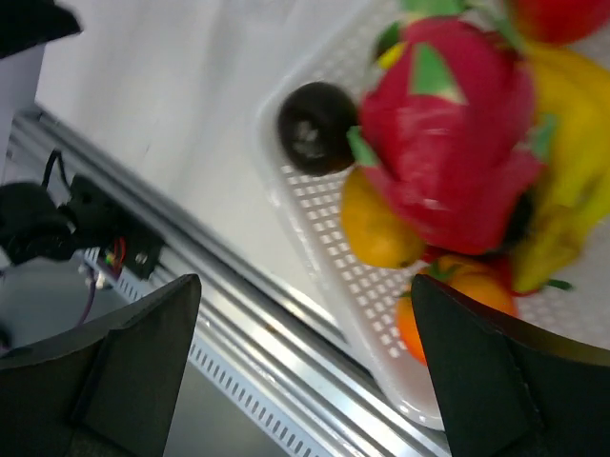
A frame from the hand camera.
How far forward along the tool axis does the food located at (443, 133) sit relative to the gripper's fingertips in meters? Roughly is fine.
Approx. 0.07 metres
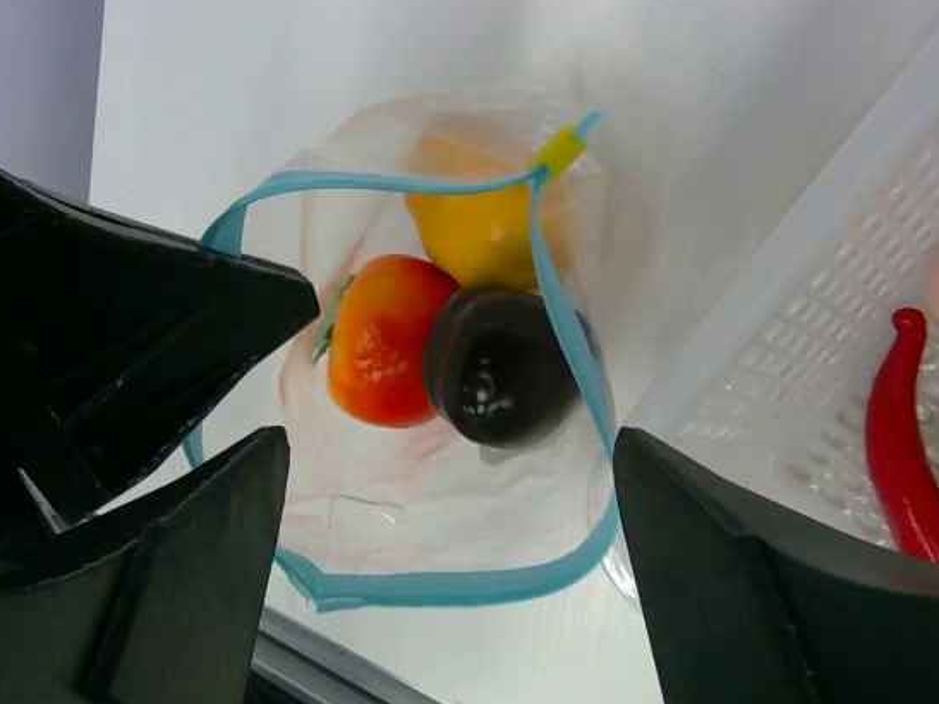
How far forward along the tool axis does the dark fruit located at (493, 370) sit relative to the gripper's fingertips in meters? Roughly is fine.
Approx. 0.06 metres
